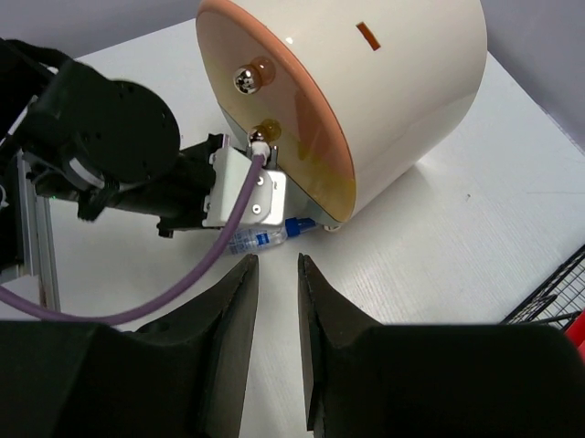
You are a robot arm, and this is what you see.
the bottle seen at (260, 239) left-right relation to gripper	left
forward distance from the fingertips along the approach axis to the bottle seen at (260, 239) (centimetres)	17.4
